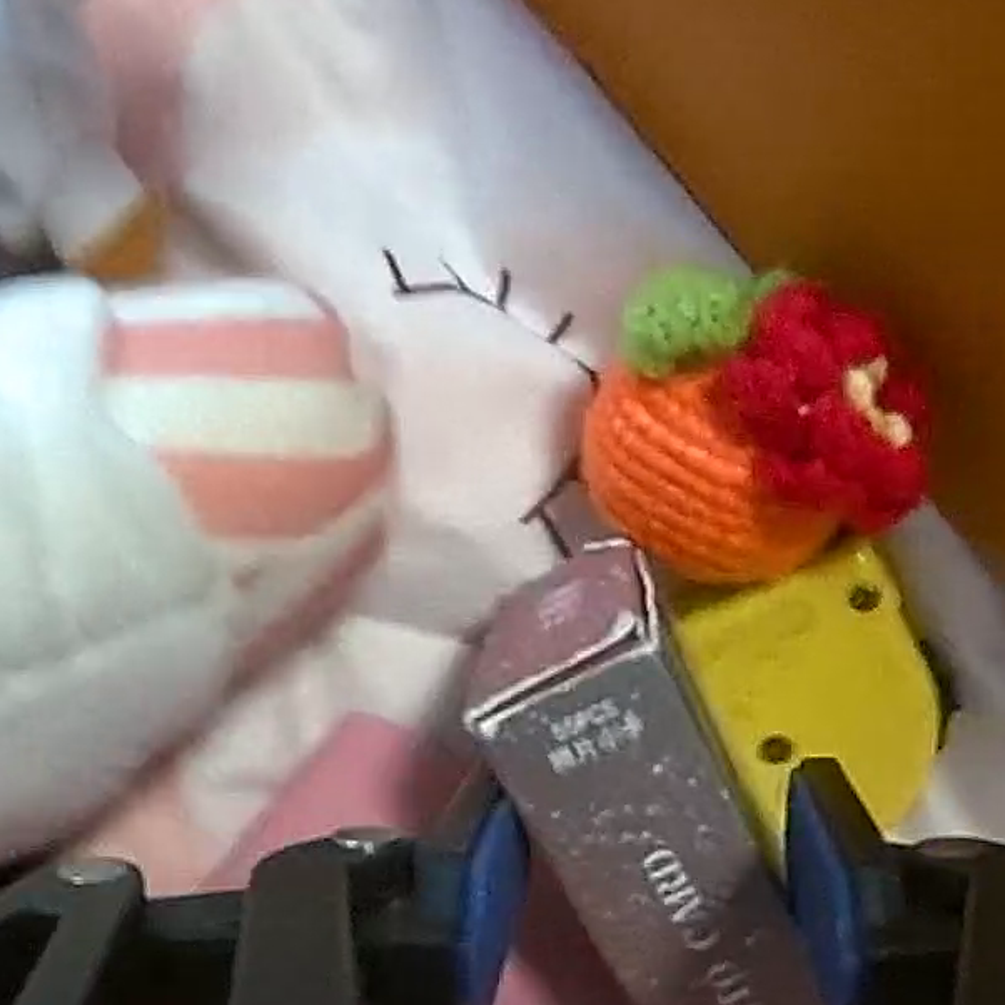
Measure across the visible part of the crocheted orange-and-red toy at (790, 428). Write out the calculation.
Actual size ≈ 5.0 cm
Edge pixels: (585, 424), (924, 432)
Size in pixels = √((924 − 585)² + (432 − 424)²) = 339 px
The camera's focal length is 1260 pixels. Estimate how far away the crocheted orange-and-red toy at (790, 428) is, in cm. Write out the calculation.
Distance = focal length × actual size ÷ size in pixels = 1260 × 5.0 ÷ 339 = 18.6 cm
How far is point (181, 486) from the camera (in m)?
0.14
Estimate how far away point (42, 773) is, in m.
0.14
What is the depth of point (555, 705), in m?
0.12
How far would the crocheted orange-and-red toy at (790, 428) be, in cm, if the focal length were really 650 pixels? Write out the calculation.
Distance = focal length × actual size ÷ size in pixels = 650 × 5.0 ÷ 339 = 9.6 cm
